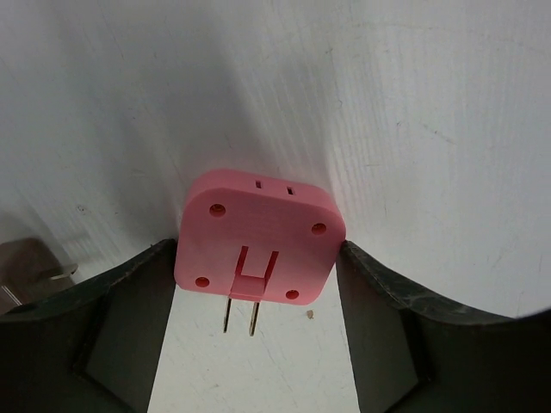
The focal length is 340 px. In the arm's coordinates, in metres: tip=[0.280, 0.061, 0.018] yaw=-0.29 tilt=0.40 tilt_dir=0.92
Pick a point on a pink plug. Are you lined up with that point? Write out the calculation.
Pink plug: at (258, 228)
Spot straight below the gripper: (256, 247)
Error right in the picture ≈ 0.000 m
Error up in the picture ≈ 0.018 m
Picture right, in the arm's axes = (cos(yaw), sin(yaw)) = (cos(-0.29), sin(-0.29)) = (0.958, -0.286)
Picture up, in the arm's axes = (-sin(yaw), cos(yaw)) = (0.286, 0.958)
Move = error right × picture right + error up × picture up = 0.000 × (0.958, -0.286) + 0.018 × (0.286, 0.958) = (0.005, 0.017) m
New position = tip + move = (0.280, 0.061) + (0.005, 0.017) = (0.285, 0.078) m
Length of the move = √(0.005² + 0.017²) = 0.018 m
Lined up (within 0.02 m)? 0.018 < 0.02, so yes
